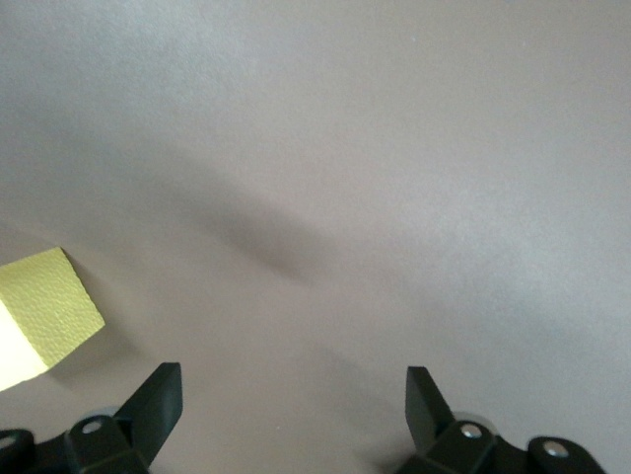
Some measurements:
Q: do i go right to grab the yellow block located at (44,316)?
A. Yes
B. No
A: B.
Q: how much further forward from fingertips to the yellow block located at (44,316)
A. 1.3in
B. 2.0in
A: B.
